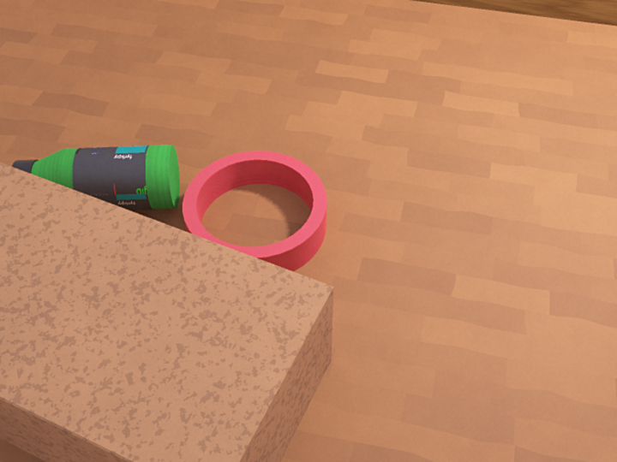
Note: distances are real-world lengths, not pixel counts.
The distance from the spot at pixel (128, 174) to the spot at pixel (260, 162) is 3.5 in.
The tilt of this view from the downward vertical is 40 degrees.
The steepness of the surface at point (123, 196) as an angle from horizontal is 77 degrees.
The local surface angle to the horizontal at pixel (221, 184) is 90 degrees.
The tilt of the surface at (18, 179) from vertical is 90 degrees.
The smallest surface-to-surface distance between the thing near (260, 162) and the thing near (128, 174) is 0.3 in.
